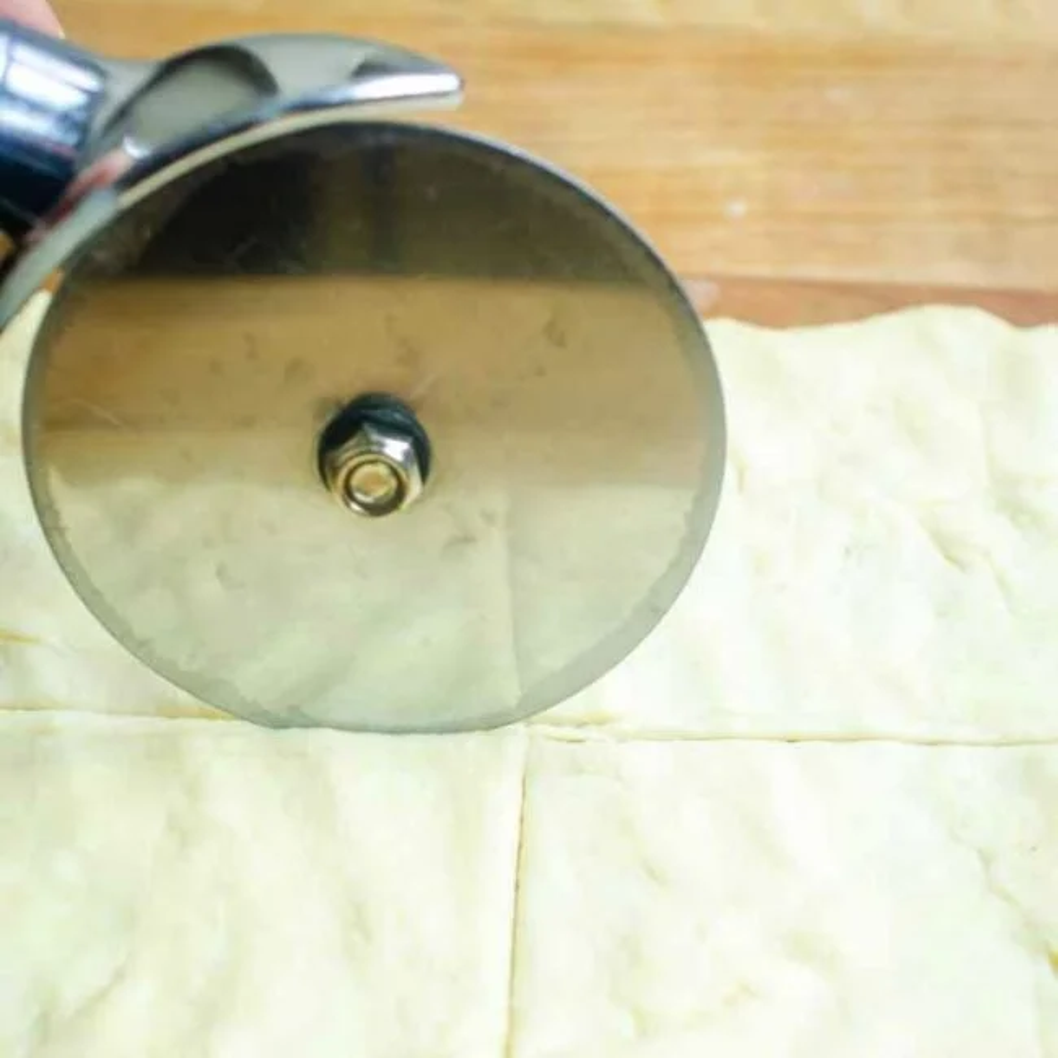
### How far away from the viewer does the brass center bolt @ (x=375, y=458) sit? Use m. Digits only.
0.302

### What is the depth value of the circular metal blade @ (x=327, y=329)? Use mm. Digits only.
297

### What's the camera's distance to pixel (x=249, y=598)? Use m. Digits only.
0.319

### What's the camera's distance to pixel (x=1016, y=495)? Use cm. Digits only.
38.1

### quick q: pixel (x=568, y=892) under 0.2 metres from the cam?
No

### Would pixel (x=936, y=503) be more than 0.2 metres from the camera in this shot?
Yes

